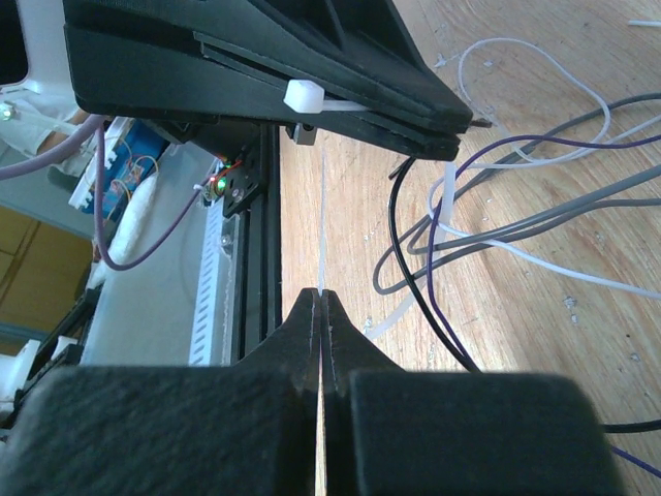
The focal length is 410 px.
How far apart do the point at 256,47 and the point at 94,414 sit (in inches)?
4.15

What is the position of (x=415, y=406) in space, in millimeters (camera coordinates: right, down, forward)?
(6, 12, 31)

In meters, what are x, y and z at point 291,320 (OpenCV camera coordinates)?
(-0.011, 0.019, 0.109)

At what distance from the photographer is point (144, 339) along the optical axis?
504 mm

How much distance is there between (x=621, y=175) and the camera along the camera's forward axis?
17.3 cm

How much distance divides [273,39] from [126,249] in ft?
2.28

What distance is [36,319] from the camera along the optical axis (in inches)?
124.42

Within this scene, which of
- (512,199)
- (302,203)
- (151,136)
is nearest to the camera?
(512,199)

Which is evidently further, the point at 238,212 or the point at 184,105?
the point at 238,212

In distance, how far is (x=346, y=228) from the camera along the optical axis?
0.979 feet

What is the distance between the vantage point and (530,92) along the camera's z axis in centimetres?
22.7

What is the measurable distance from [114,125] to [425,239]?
803 mm

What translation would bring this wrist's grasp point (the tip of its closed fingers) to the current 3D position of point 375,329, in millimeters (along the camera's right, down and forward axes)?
(31, 28, 90)

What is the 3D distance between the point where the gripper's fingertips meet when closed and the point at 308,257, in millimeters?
173

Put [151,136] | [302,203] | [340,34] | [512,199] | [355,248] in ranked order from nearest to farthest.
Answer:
[340,34]
[512,199]
[355,248]
[302,203]
[151,136]

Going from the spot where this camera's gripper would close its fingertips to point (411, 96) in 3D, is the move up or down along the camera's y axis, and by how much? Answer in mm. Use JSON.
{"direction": "up", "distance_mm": 56}

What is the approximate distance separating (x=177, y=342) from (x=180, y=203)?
0.27 metres

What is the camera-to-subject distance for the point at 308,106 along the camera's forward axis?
0.11m

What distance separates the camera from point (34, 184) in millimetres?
3064

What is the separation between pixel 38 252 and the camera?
330.0 cm

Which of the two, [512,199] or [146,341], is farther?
[146,341]

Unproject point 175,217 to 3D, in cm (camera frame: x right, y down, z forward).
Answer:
(-24.0, -5.0, 61.5)

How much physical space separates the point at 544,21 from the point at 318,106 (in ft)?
0.69

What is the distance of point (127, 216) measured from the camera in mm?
750

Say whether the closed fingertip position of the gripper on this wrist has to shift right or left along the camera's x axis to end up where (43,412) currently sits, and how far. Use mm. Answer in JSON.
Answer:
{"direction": "left", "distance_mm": 17}

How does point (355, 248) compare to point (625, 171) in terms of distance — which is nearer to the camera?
point (625, 171)

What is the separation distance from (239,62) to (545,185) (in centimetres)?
15.6
